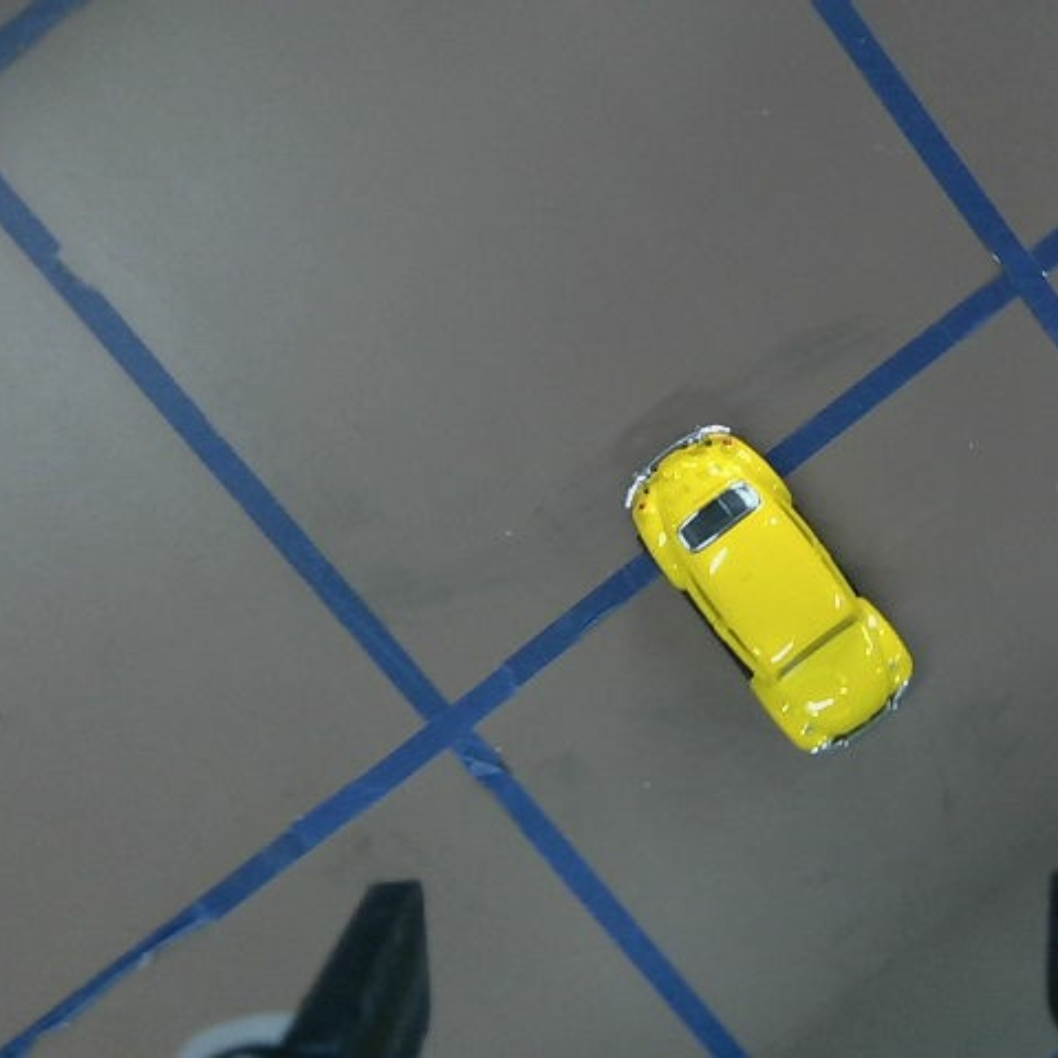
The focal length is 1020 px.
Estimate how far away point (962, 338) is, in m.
0.333
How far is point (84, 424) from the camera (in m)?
0.318
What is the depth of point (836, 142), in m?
0.322
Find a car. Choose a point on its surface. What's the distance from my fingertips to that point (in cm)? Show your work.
Where the fingertips would meet: at (732, 905), depth ≈ 16.0 cm
Car: at (823, 660), depth ≈ 31.3 cm
Forward = object depth - fingertip depth = 31.3 - 16.0 = 15.3 cm
Right of the fingertips ≈ 3.8 cm
Down from the fingertips ≈ -1.8 cm
Straight-line distance = sqrt(forward^2 + right^2 + down^2) = sqrt(15.3^2 + 3.8^2 + (-1.8)^2) = 15.9 cm
